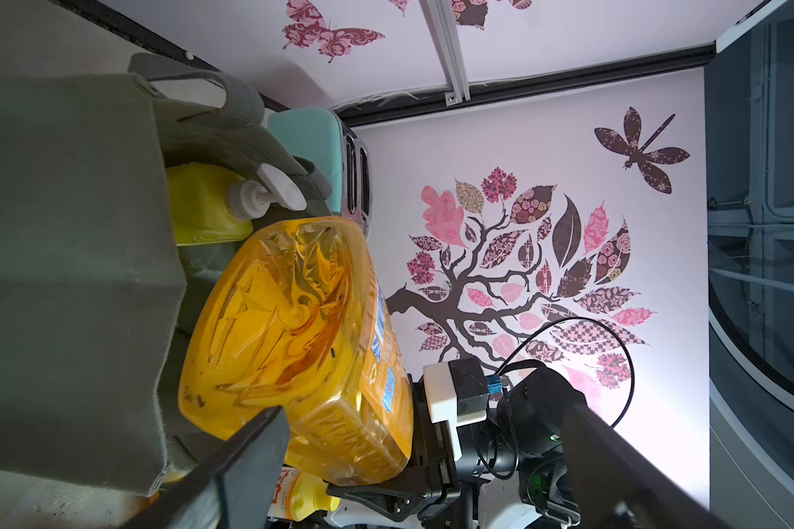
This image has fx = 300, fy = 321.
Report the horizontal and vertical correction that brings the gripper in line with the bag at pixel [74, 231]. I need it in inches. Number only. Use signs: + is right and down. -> (-7.2, -1.1)
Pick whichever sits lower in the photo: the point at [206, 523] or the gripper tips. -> the point at [206, 523]
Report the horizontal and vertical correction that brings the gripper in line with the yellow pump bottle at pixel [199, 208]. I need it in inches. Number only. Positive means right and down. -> (-7.9, -0.1)
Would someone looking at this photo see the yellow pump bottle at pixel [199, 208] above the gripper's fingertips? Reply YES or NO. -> YES
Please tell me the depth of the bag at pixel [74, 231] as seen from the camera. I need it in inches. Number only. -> 6.2
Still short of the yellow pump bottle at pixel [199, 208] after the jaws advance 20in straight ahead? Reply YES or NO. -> NO
